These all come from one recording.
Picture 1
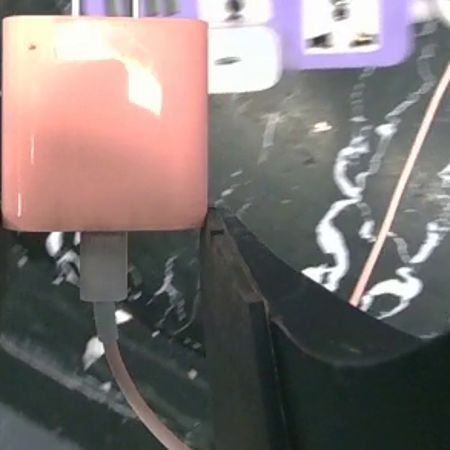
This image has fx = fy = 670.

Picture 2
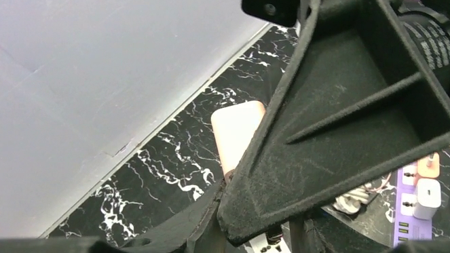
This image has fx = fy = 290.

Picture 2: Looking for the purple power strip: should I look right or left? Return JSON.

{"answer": "right"}

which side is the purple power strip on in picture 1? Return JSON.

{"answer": "right"}

